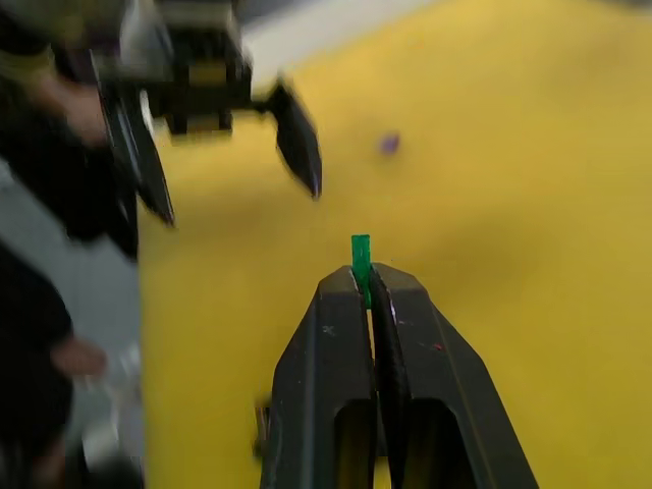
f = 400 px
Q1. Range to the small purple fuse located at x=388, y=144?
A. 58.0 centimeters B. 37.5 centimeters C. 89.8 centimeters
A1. B

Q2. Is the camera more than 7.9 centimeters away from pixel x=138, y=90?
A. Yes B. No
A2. A

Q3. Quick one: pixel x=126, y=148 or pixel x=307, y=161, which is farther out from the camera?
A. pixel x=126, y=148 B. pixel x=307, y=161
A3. B

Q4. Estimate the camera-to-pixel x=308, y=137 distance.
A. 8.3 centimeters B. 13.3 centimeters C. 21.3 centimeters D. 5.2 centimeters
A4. C

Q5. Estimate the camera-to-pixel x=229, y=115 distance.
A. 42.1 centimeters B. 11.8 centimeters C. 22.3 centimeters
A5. C

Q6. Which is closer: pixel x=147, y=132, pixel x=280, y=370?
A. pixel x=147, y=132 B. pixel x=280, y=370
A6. B

